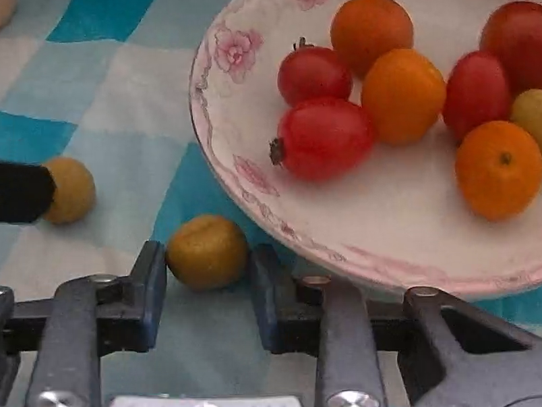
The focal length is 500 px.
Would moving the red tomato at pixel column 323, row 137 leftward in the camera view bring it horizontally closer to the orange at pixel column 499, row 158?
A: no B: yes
A
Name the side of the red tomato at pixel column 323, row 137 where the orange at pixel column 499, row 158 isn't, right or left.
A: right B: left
B
